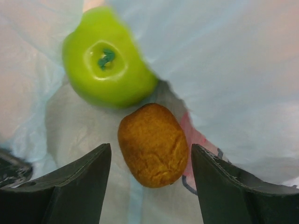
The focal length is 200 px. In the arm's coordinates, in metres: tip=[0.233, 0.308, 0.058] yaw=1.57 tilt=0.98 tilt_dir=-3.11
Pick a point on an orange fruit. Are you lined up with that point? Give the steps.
Orange fruit: at (153, 145)
Where the gripper would land if lowered straight down: (151, 150)
Offset right in the picture ≈ 0.002 m
Offset up in the picture ≈ 0.003 m
Picture right, in the arm's axes = (cos(yaw), sin(yaw)) = (cos(1.57), sin(1.57)) = (0.001, 1.000)
Picture up, in the arm's axes = (-sin(yaw), cos(yaw)) = (-1.000, 0.001)
Move = offset right * picture right + offset up * picture up = 0.002 * (0.001, 1.000) + 0.003 * (-1.000, 0.001) = (-0.003, 0.002) m
Goal = tip + move = (0.233, 0.308) + (-0.003, 0.002) = (0.230, 0.310) m
Length of the move = sqrt((-0.003)^2 + 0.002^2) = 0.004 m
Lined up (within 0.02 m)? 0.004 < 0.02, so yes
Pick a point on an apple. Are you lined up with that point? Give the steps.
Apple: at (108, 58)
Where the gripper would land if lowered straight down: (151, 150)
Offset right in the picture ≈ -0.031 m
Offset up in the picture ≈ 0.065 m
Picture right, in the arm's axes = (cos(yaw), sin(yaw)) = (cos(1.57), sin(1.57)) = (0.001, 1.000)
Picture up, in the arm's axes = (-sin(yaw), cos(yaw)) = (-1.000, 0.001)
Move = offset right * picture right + offset up * picture up = -0.031 * (0.001, 1.000) + 0.065 * (-1.000, 0.001) = (-0.065, -0.031) m
Goal = tip + move = (0.233, 0.308) + (-0.065, -0.031) = (0.168, 0.277) m
Length of the move = sqrt((-0.065)^2 + (-0.031)^2) = 0.072 m
Lined up (within 0.02 m)? 0.072 >= 0.02, so no
